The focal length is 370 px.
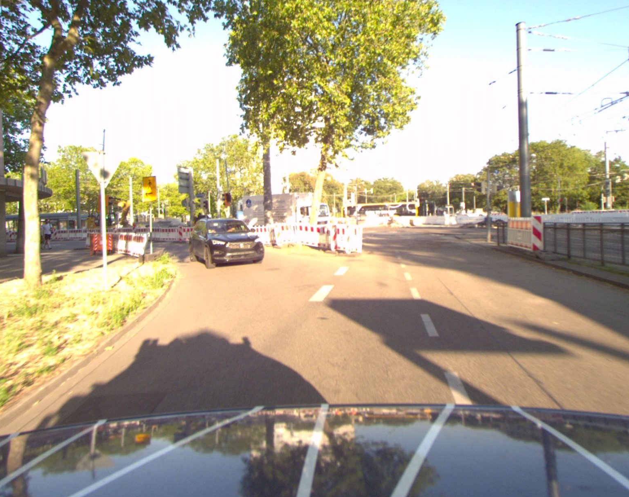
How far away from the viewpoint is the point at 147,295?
8020 millimetres

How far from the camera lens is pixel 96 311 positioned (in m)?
6.52

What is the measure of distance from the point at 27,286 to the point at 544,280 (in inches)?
481

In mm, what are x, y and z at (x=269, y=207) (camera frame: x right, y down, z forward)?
(-3289, -3146, 27704)

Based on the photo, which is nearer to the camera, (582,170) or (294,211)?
(294,211)

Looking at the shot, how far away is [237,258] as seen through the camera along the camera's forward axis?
11579 mm

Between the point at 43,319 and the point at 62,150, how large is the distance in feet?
281

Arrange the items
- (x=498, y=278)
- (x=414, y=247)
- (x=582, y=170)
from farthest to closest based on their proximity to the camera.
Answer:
(x=582, y=170), (x=414, y=247), (x=498, y=278)

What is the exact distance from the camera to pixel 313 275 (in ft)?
34.1

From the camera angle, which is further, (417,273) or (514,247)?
(514,247)

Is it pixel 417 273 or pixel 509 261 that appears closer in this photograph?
pixel 417 273

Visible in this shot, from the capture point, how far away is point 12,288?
9.36 m

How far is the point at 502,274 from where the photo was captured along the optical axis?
8.99 meters

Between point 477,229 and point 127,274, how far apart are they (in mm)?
25876

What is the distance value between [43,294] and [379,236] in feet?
64.4

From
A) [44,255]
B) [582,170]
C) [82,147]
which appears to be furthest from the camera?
[82,147]

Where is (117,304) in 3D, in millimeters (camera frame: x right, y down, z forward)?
(-3760, 1049, 7366)

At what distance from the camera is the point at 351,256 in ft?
45.0

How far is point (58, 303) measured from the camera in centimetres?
729

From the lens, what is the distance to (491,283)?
317 inches

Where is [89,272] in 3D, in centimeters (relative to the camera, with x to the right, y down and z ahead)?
(-755, 76, 1287)

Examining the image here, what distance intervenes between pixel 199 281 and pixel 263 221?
2060 cm

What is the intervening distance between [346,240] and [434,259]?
10.4ft
